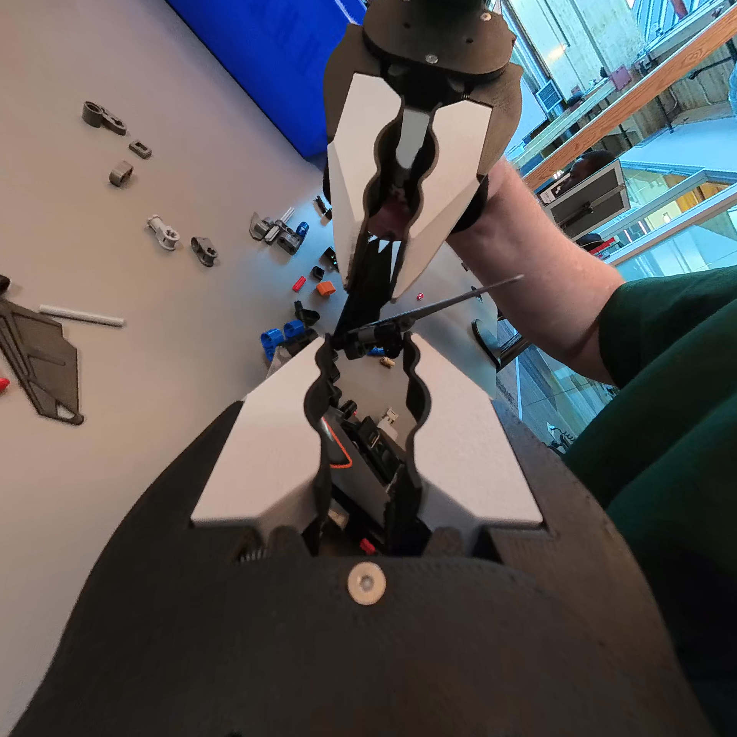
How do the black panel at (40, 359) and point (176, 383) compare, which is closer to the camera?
black panel at (40, 359)

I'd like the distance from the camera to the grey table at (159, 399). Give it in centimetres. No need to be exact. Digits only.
13

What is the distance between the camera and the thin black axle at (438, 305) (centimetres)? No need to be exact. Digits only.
14

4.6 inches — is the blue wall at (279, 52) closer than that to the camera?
No

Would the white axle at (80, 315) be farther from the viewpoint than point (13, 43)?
No

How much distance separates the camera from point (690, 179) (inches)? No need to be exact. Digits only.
140

